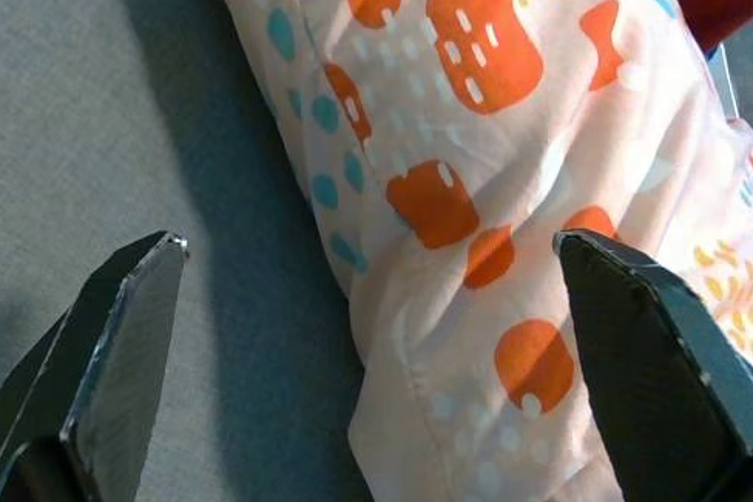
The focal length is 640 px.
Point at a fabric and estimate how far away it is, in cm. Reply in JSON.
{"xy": [477, 65], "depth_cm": 19.3}
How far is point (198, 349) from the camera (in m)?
0.210
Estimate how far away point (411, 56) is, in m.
0.199
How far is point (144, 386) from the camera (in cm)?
8.9
